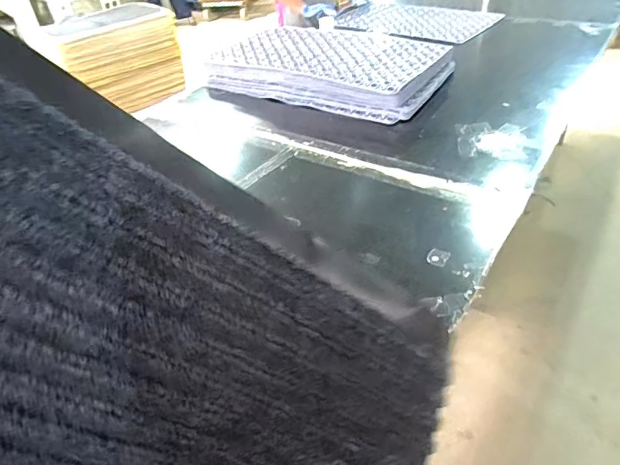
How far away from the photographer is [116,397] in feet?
0.70

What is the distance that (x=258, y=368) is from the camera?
24.0 cm

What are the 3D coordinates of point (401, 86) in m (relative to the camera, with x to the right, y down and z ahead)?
(0.272, -0.436, 1.346)

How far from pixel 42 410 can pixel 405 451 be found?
0.20 m

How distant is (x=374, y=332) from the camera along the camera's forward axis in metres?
0.27

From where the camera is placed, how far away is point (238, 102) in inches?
64.05

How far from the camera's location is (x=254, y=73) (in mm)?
1575

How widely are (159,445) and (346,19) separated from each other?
245.5 centimetres

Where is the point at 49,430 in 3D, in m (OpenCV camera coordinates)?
(-0.116, 0.088, 0.201)

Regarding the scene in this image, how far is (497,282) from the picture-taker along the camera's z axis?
2.22 metres

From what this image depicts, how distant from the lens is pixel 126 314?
0.21m

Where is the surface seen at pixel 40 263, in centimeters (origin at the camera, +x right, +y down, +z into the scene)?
(-11.4, 1.3, 19.0)

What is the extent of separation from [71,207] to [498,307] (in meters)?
2.33

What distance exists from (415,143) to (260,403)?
1.17 meters

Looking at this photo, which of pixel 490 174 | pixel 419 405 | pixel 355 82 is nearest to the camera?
pixel 419 405

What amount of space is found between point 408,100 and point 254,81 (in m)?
0.55

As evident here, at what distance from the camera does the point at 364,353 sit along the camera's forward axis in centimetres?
26.3

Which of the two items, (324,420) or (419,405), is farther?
(419,405)

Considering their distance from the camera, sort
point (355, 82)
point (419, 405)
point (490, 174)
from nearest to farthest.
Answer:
point (419, 405) → point (490, 174) → point (355, 82)

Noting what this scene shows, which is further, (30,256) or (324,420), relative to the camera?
(324,420)

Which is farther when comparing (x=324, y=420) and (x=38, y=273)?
(x=324, y=420)

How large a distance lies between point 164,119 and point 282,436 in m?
1.38

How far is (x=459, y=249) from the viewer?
89.6 cm
